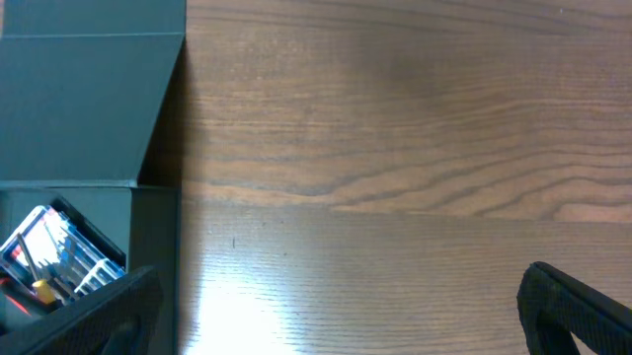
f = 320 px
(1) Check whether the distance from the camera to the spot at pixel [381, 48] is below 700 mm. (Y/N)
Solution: Y.
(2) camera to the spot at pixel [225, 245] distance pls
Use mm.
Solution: 326
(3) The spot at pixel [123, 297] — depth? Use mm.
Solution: 73
